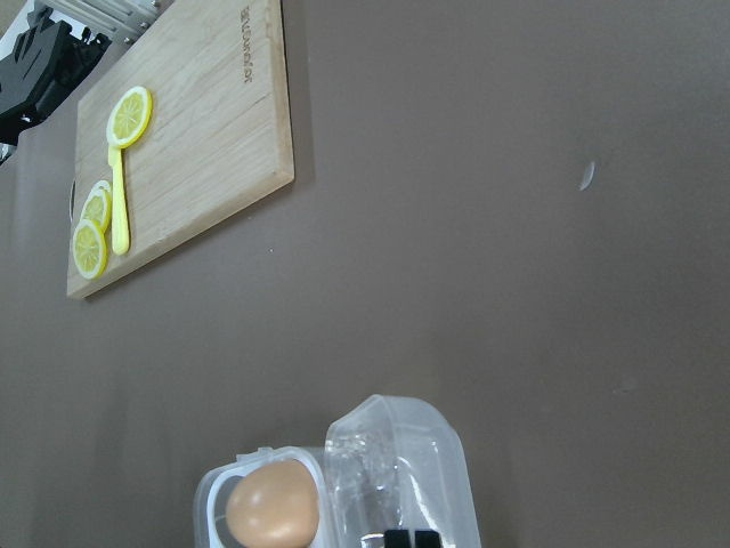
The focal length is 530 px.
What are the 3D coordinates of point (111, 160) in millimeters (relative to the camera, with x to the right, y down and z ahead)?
(-249, -109, 515)

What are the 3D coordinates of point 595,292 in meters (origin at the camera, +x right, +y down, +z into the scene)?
(0.098, 0.009, 0.225)

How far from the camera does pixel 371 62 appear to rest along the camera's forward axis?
13.41 inches

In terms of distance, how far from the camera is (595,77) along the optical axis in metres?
0.242

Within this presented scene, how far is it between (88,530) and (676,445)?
0.481m

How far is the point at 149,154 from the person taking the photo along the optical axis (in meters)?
0.479

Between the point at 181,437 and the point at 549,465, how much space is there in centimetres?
28.3

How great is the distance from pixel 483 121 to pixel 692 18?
99 mm

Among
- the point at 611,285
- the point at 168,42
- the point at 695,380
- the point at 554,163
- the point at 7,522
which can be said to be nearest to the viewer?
the point at 695,380

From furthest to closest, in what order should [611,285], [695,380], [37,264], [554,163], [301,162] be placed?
[37,264], [301,162], [554,163], [611,285], [695,380]

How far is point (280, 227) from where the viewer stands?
0.369m

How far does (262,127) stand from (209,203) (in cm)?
7.4

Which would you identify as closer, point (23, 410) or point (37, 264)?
point (23, 410)

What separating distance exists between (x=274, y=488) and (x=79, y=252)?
375mm

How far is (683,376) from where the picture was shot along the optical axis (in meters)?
0.199

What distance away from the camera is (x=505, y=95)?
0.890 feet

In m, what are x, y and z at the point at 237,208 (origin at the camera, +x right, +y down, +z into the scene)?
(-0.097, -0.048, 0.399)

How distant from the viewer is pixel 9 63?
2.776 feet

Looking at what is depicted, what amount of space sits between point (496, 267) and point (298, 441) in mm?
162

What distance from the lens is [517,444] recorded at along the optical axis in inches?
9.25

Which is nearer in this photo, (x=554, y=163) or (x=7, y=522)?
(x=554, y=163)

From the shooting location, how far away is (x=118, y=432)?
46.4cm

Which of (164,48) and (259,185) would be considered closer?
(259,185)
